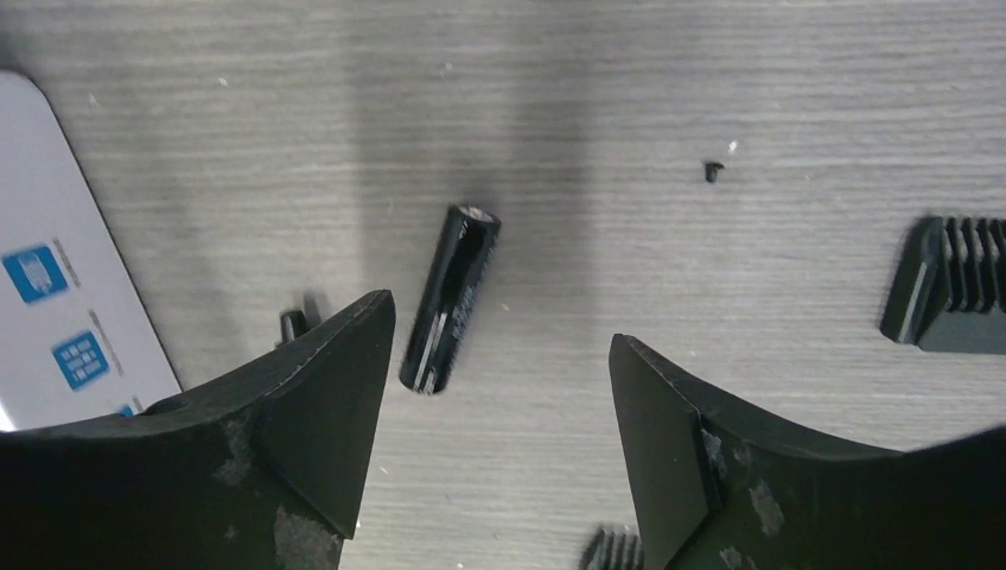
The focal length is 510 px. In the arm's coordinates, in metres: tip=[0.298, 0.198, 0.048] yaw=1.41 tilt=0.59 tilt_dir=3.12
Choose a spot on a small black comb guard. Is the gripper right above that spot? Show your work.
Small black comb guard: pixel (944, 315)
Going straight down, the gripper lands at: (506, 303)
Error right in the picture ≈ 0.143 m
Error up in the picture ≈ 0.005 m (measured in the arm's xy plane; from this camera angle, the point appears below the landing spot)
Picture right, in the arm's axes = (cos(yaw), sin(yaw)) = (cos(1.41), sin(1.41)) = (0.160, 0.987)
Picture up, in the arm's axes = (-sin(yaw), cos(yaw)) = (-0.987, 0.160)
Move = error right × picture right + error up × picture up = 0.143 × (0.160, 0.987) + 0.005 × (-0.987, 0.160) = (0.018, 0.142) m
New position = tip + move = (0.298, 0.198) + (0.018, 0.142) = (0.316, 0.340) m
Length of the move = √(0.018² + 0.142²) = 0.143 m
Lined up (within 0.02 m)? 0.143 ≥ 0.02, so no
